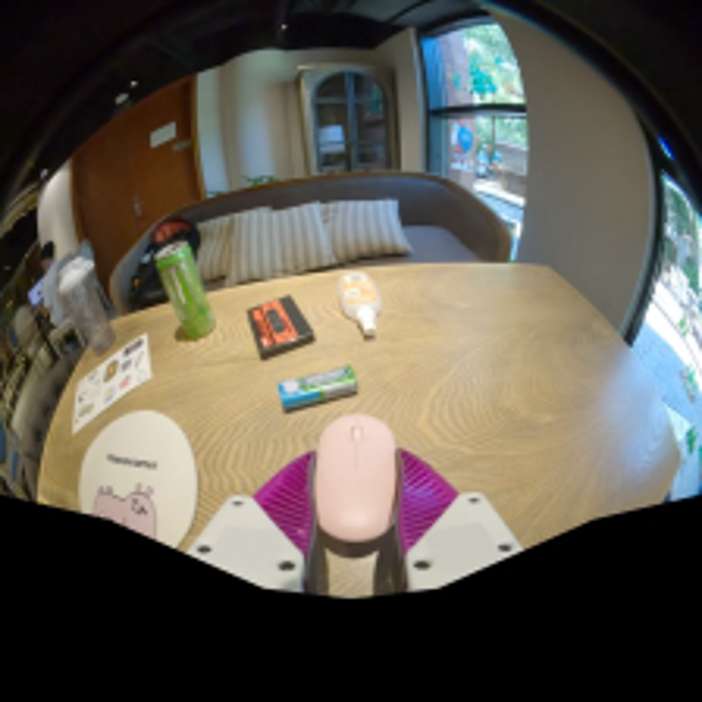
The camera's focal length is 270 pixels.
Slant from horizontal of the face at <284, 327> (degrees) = 1
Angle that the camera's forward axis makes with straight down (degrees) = 48
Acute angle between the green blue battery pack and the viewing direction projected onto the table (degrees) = 77
